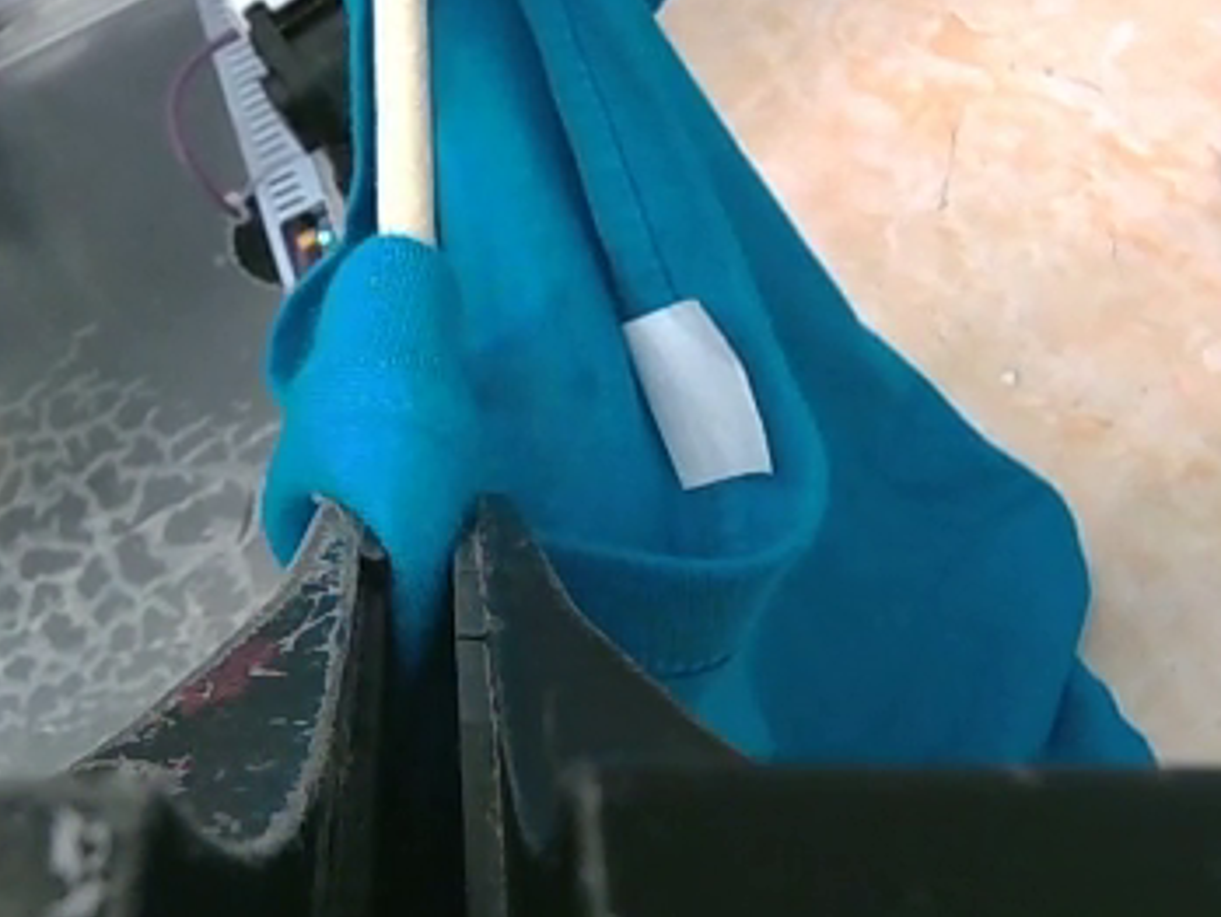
- Report the longest visible dimension of the white label. Measure in meters.
- 0.022 m
